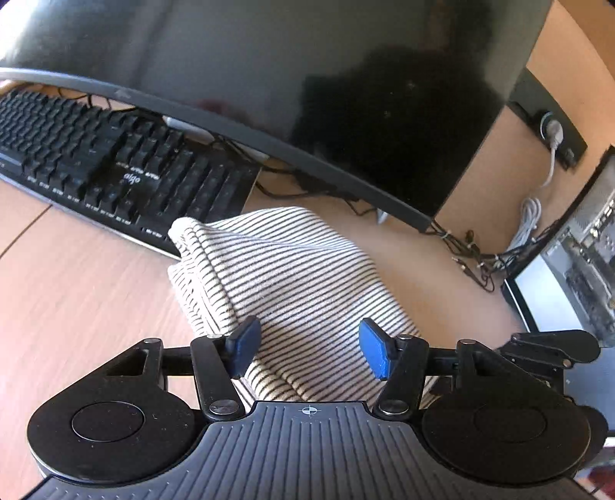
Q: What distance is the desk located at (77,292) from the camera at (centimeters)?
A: 16.4
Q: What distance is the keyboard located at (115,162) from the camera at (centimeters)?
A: 23.1
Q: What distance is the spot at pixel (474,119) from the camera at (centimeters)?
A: 23.0
